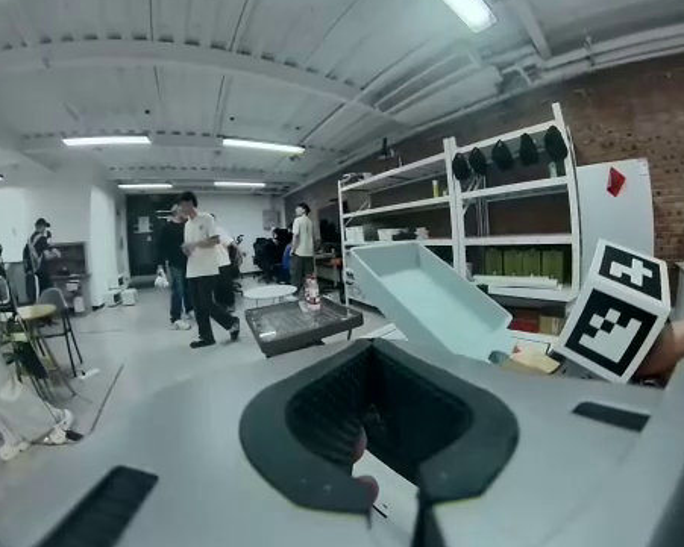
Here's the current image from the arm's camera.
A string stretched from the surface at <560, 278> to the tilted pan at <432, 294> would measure 1.8 m.
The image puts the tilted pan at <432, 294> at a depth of 0.3 m.
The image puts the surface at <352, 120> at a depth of 3.0 m.
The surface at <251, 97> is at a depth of 2.2 m.
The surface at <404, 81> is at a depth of 1.9 m.
